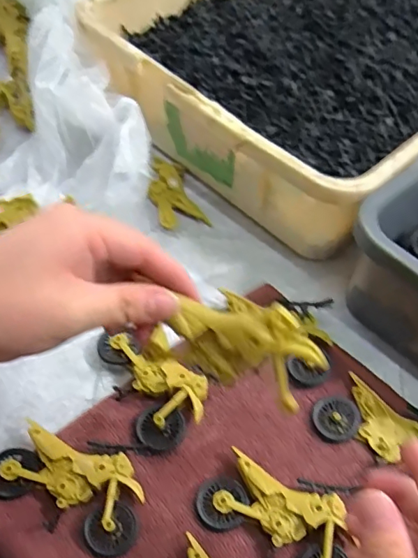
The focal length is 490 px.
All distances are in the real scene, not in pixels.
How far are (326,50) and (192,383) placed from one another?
422 mm

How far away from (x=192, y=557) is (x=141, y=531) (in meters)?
0.04

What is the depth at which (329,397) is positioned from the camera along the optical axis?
381mm

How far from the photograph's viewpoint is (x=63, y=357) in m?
0.42

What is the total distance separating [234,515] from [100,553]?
0.314ft

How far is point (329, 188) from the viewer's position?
0.41 m

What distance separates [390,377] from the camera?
1.350ft

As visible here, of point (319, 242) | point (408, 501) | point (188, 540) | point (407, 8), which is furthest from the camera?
point (407, 8)

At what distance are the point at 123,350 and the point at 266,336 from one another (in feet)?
0.61

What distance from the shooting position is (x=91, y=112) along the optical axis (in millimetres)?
507

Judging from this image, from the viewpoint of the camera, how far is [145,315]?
25.4 centimetres

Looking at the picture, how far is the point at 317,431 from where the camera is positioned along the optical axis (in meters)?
0.37

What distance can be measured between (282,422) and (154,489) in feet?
0.37

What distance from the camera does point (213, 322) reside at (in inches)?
10.13

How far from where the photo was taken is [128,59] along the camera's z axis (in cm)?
52.4

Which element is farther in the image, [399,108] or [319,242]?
[399,108]

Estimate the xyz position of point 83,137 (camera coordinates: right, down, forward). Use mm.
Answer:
(-123, -125, 536)

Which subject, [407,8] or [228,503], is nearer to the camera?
[228,503]

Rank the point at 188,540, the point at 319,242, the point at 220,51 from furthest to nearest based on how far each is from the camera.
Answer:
the point at 220,51 > the point at 319,242 > the point at 188,540

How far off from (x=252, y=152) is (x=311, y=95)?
0.539 ft

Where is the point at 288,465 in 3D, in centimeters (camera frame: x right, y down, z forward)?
(6.1, 14.2, 34.8)

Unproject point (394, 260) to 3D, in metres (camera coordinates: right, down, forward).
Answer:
(0.137, -0.008, 0.376)

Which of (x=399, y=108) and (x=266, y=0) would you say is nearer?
(x=399, y=108)
